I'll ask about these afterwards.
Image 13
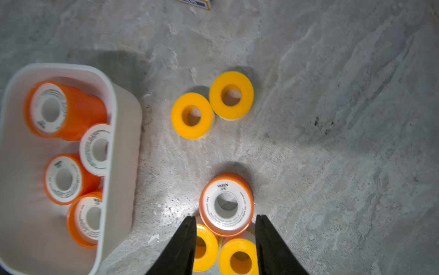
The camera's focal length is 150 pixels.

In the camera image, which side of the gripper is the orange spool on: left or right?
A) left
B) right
A
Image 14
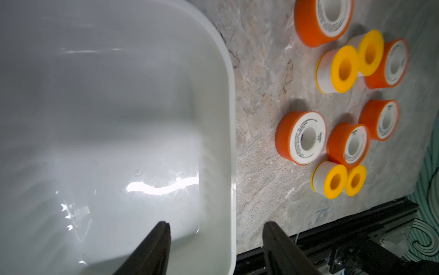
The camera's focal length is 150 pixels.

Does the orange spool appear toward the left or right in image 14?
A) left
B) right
B
